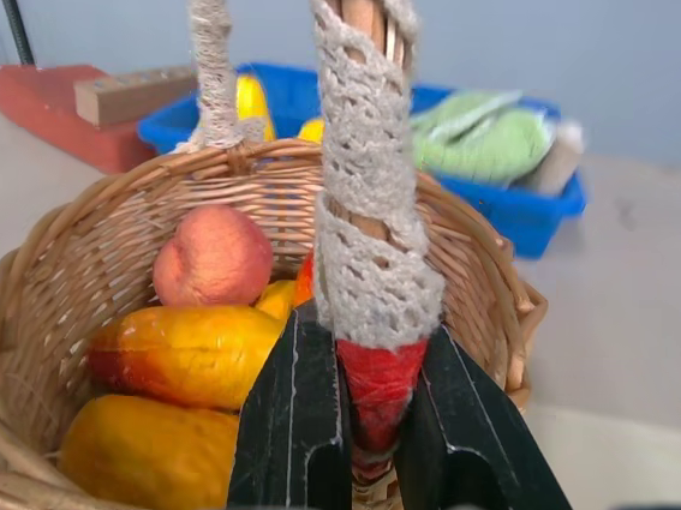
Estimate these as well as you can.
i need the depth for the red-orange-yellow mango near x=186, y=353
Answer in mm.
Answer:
199 mm
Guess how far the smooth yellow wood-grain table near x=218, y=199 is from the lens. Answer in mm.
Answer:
No smooth yellow wood-grain table in view
